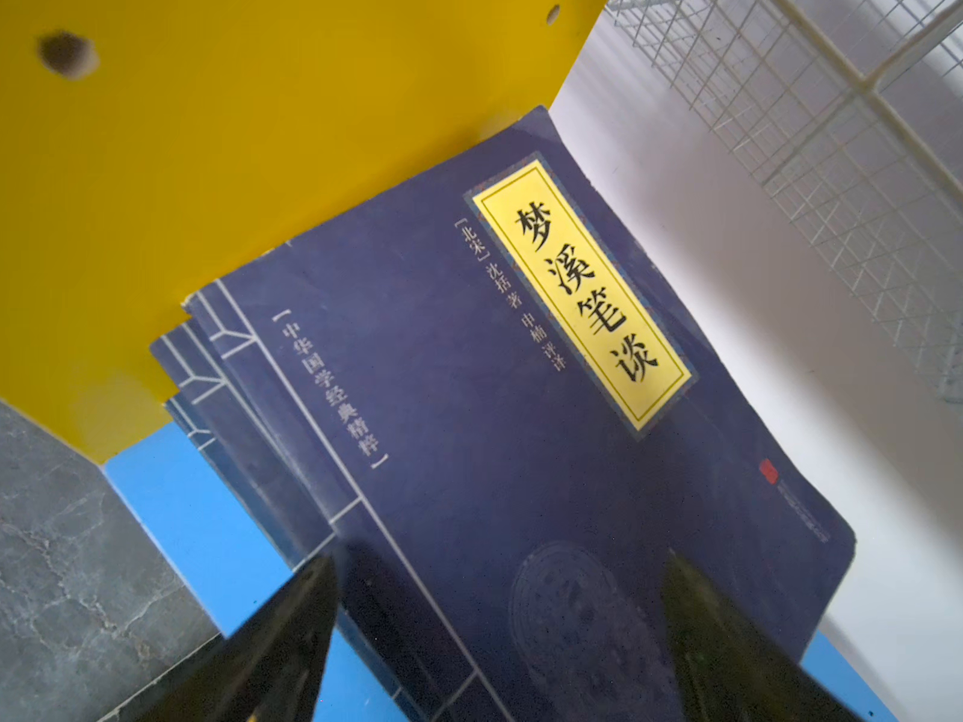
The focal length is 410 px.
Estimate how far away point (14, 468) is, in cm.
23.0
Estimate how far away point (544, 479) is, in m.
0.121
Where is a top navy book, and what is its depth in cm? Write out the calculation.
Position in the image: (465, 344)
Edges: (351, 209), (666, 650)
Size in the image = √((666 - 351)² + (650 - 209)²) = 542 px
Actual size ≈ 15.3 cm
Depth = focal length · actual size / size in the image = 410 · 15.3 / 542 = 11.6 cm
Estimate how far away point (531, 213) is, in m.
0.142
